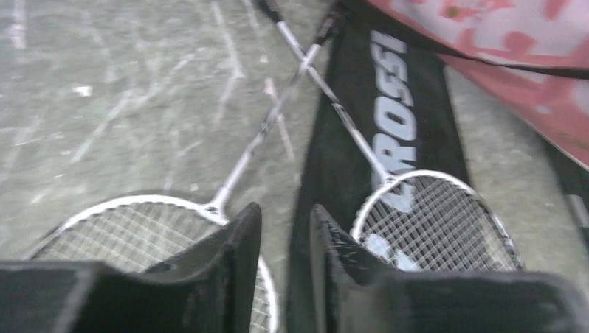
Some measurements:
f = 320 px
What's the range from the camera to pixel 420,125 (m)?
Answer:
0.382
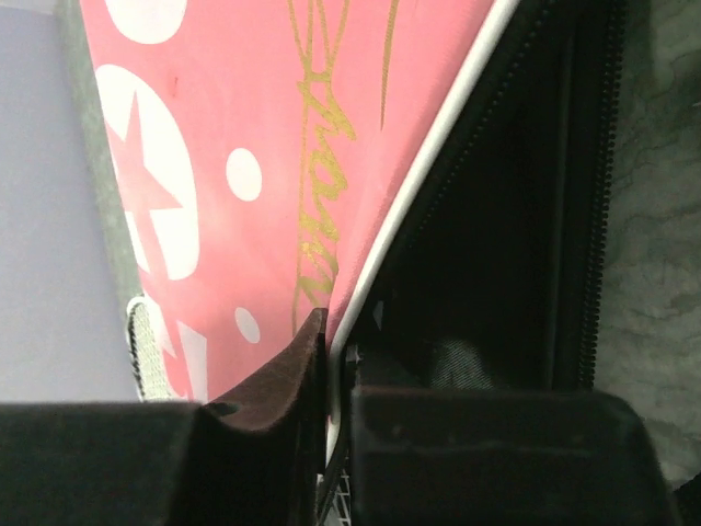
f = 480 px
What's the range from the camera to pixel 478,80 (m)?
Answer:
0.086
